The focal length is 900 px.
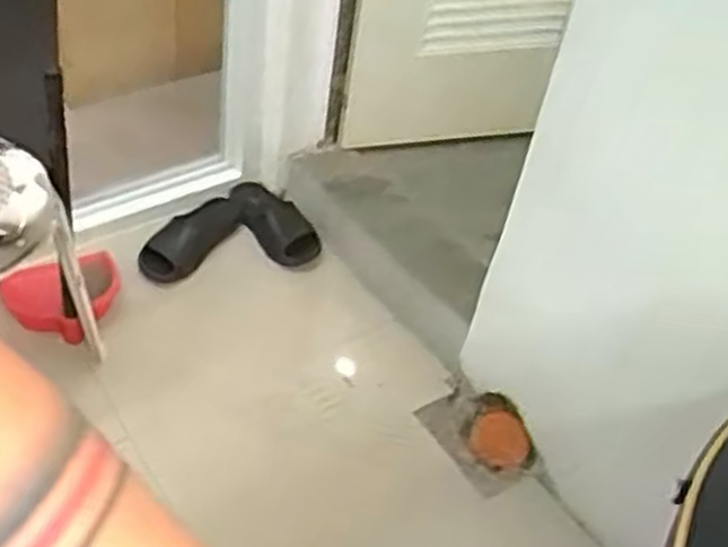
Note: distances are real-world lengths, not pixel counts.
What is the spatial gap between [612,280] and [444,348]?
357 mm

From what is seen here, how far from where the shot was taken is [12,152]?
1349 millimetres

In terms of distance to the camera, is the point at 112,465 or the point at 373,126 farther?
the point at 373,126

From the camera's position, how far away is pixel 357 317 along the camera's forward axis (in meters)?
1.754

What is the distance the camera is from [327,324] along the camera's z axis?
1741 mm

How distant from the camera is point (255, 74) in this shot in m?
2.108

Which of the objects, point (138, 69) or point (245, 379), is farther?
point (138, 69)

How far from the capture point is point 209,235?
6.074 feet

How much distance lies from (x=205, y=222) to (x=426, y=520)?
2.563 ft

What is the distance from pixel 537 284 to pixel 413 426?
12.64 inches

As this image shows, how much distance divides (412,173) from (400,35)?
0.280m

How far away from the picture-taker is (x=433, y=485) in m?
1.509

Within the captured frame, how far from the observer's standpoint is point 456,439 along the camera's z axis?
1651 mm

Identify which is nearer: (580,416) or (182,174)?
(580,416)

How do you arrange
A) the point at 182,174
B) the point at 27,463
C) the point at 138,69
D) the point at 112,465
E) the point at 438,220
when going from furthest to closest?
the point at 138,69 → the point at 182,174 → the point at 438,220 → the point at 112,465 → the point at 27,463

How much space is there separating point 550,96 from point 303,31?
62.8 centimetres

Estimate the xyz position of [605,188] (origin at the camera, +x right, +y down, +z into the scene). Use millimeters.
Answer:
(368, -133, 1449)

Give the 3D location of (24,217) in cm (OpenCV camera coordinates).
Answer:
(-50.4, -8.2, 127.7)

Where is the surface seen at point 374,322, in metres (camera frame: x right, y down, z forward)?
(0.017, 0.094, 1.749)

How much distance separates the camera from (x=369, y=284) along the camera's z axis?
178.6cm

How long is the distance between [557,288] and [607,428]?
251mm

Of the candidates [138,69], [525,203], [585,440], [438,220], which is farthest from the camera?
[138,69]

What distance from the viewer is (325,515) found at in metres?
1.499
